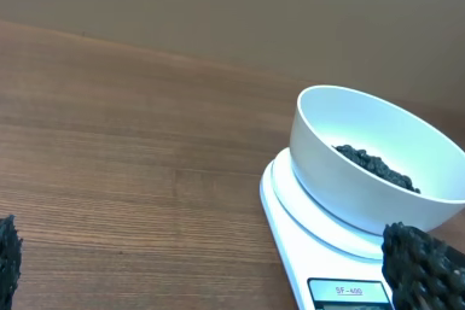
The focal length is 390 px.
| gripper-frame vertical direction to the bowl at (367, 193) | Down |
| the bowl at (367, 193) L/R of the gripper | Right |
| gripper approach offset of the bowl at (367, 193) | 0.161 m |
